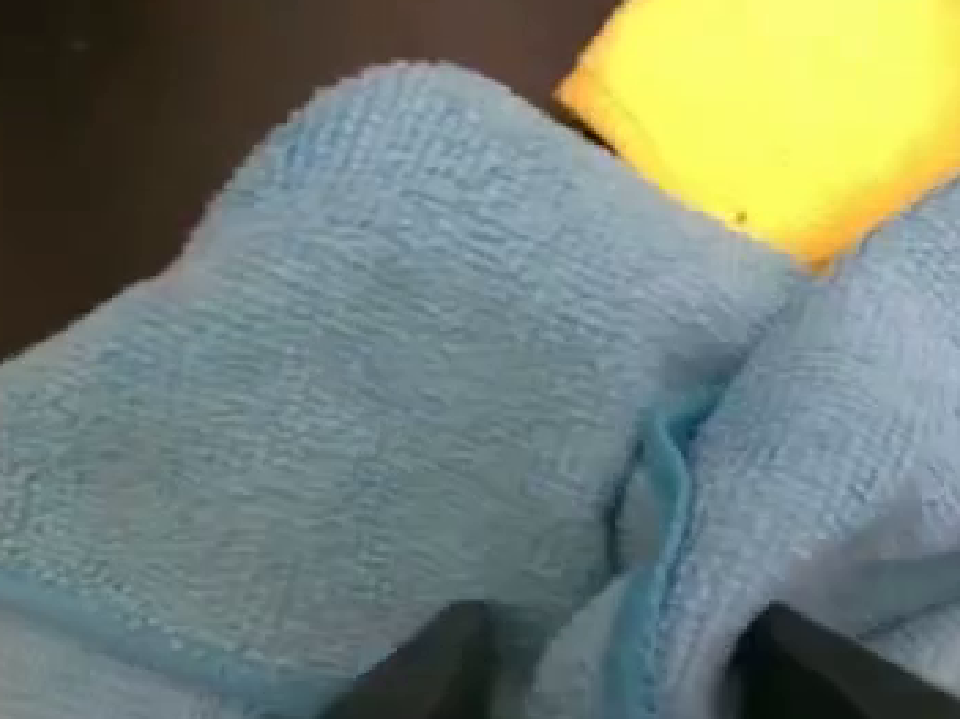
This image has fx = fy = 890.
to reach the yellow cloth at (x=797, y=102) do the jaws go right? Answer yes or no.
Yes

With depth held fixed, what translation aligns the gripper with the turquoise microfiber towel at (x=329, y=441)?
0.033 m to the left; 0.026 m up

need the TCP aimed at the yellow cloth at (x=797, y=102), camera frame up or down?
Up

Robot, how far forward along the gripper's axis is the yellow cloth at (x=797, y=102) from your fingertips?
Approximately 0.050 m

